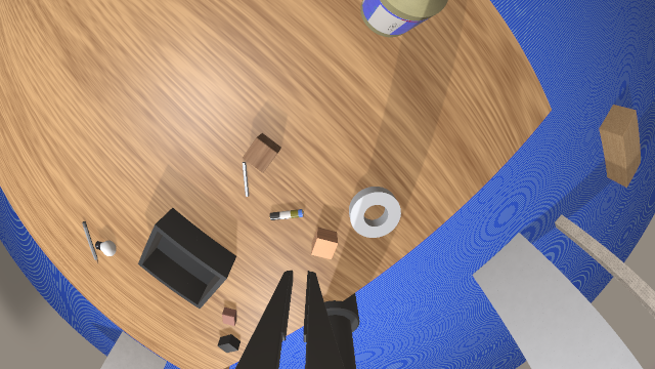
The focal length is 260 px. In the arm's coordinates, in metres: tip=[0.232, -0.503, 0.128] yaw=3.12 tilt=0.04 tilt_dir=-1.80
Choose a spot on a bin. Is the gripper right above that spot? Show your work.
Bin: at (182, 265)
Where the gripper would land: (311, 166)
Gap right in the image ≈ -0.219 m
Gap up in the image ≈ -0.174 m
Image right, in the arm's axes = (cos(yaw), sin(yaw)) = (cos(3.12), sin(3.12)) = (-1.000, 0.022)
Image up, in the arm's axes = (-sin(yaw), cos(yaw)) = (-0.022, -1.000)
Move = gap right × image right + gap up × image up = -0.219 × (-1.000, 0.022) + (-0.174) × (-0.022, -1.000) = (0.223, 0.169) m
New position = tip + move = (0.232, -0.503) + (0.223, 0.169) = (0.455, -0.334) m
Distance to move = √(0.223² + 0.169²) = 0.280 m
Lined up (within 0.02 m)? 0.280 ≥ 0.02, so no
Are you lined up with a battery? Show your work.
Battery: at (287, 214)
Where the gripper would land: (311, 166)
Gap right in the image ≈ -0.032 m
Gap up in the image ≈ -0.062 m
Image right, in the arm's axes = (cos(yaw), sin(yaw)) = (cos(3.12), sin(3.12)) = (-1.000, 0.022)
Image up, in the arm's axes = (-sin(yaw), cos(yaw)) = (-0.022, -1.000)
Move = gap right × image right + gap up × image up = -0.032 × (-1.000, 0.022) + (-0.062) × (-0.022, -1.000) = (0.033, 0.061) m
New position = tip + move = (0.232, -0.503) + (0.033, 0.061) = (0.265, -0.442) m
Distance to move = √(0.033² + 0.061²) = 0.069 m
Lined up (within 0.02 m)? 0.069 ≥ 0.02, so no
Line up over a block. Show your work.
Block: at (324, 243)
Where the gripper would land: (311, 166)
Gap right in the image ≈ 0.018 m
Gap up in the image ≈ -0.094 m
Image right, in the arm's axes = (cos(yaw), sin(yaw)) = (cos(3.12), sin(3.12)) = (-1.000, 0.022)
Image up, in the arm's axes = (-sin(yaw), cos(yaw)) = (-0.022, -1.000)
Move = gap right × image right + gap up × image up = 0.018 × (-1.000, 0.022) + (-0.094) × (-0.022, -1.000) = (-0.016, 0.094) m
New position = tip + move = (0.232, -0.503) + (-0.016, 0.094) = (0.216, -0.409) m
Distance to move = √((-0.016)² + 0.094²) = 0.095 m
Lined up already (within 0.02 m)? 0.095 ≥ 0.02, so no
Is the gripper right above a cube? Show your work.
Cube: at (261, 152)
Where the gripper would land: (311, 166)
Gap right in the image ≈ -0.056 m
Gap up in the image ≈ 0.026 m
Image right, in the arm's axes = (cos(yaw), sin(yaw)) = (cos(3.12), sin(3.12)) = (-1.000, 0.022)
Image up, in the arm's axes = (-sin(yaw), cos(yaw)) = (-0.022, -1.000)
Move = gap right × image right + gap up × image up = -0.056 × (-1.000, 0.022) + 0.026 × (-0.022, -1.000) = (0.055, -0.027) m
New position = tip + move = (0.232, -0.503) + (0.055, -0.027) = (0.287, -0.530) m
Distance to move = √(0.055² + (-0.027)²) = 0.061 m
Lined up (within 0.02 m)? 0.061 ≥ 0.02, so no
